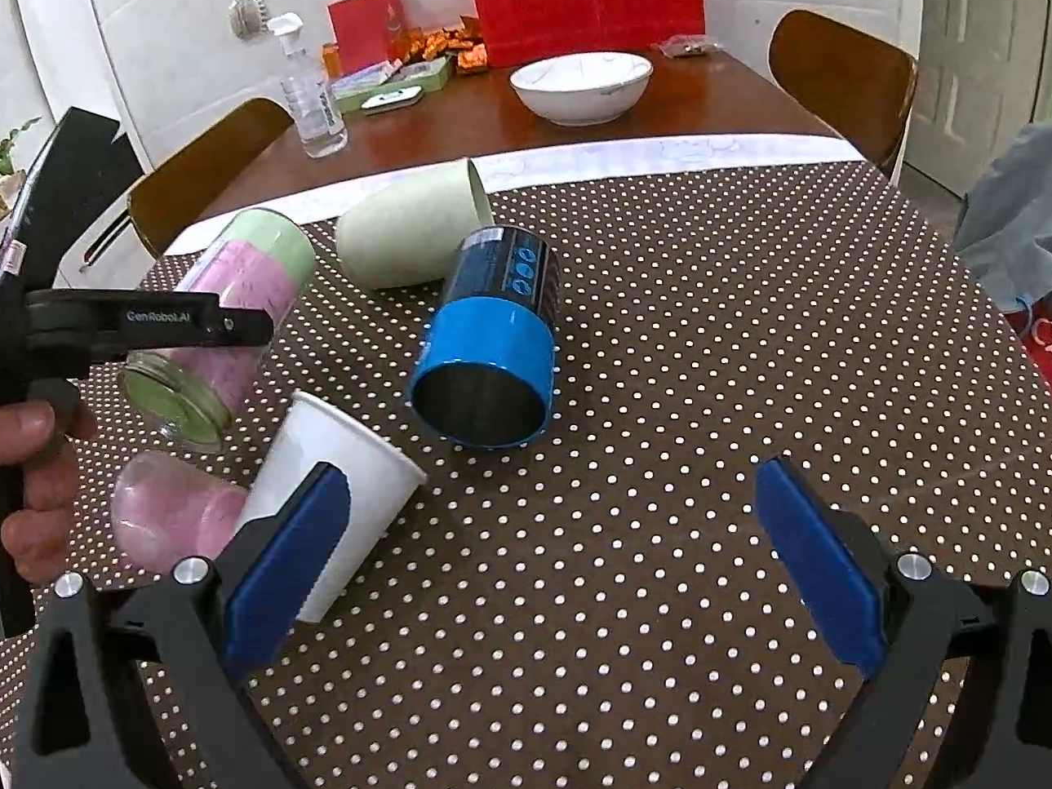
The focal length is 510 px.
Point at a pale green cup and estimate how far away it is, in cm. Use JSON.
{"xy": [410, 234], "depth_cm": 31.9}
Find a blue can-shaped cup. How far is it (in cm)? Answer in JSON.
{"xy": [488, 356], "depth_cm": 21.4}
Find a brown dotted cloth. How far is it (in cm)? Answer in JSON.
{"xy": [631, 635], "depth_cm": 17.4}
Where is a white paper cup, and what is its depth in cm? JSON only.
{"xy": [365, 474], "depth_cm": 18.9}
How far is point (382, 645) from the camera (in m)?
0.181
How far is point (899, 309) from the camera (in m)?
0.272
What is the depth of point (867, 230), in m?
0.337
